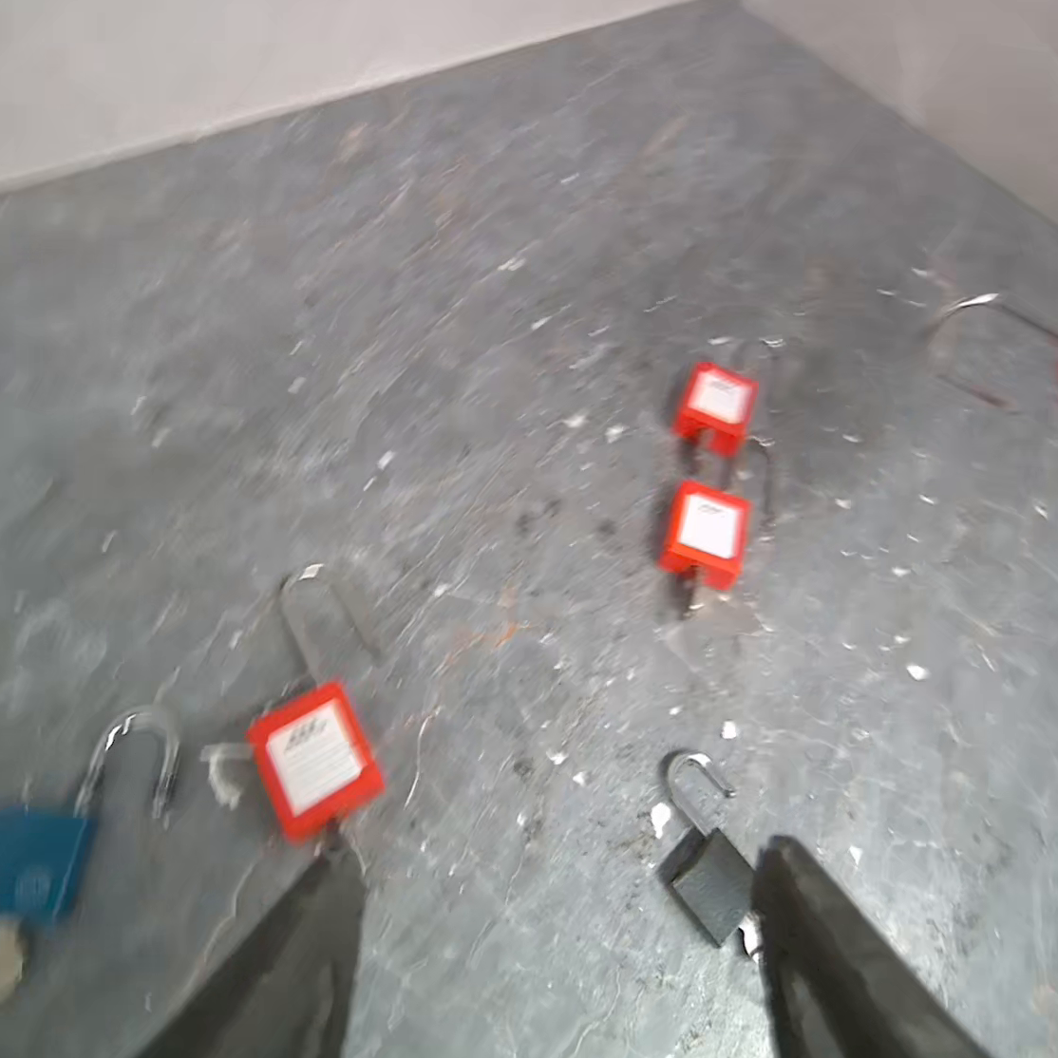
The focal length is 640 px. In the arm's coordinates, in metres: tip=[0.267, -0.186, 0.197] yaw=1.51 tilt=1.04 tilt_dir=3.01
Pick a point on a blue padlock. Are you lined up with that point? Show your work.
Blue padlock: pixel (26, 854)
Spot straight below the gripper: (495, 936)
Error right in the picture ≈ -0.170 m
Error up in the picture ≈ 0.023 m
Picture right, in the arm's axes = (cos(yaw), sin(yaw)) = (cos(1.51), sin(1.51)) = (0.061, 0.998)
Picture up, in the arm's axes = (-sin(yaw), cos(yaw)) = (-0.998, 0.061)
Move = error right × picture right + error up × picture up = -0.170 × (0.061, 0.998) + 0.023 × (-0.998, 0.061) = (-0.033, -0.168) m
Goal = tip + move = (0.267, -0.186) + (-0.033, -0.168) = (0.234, -0.354) m
Distance to move = √((-0.033)² + (-0.168)²) = 0.171 m
Lined up (within 0.02 m)? 0.171 ≥ 0.02, so no
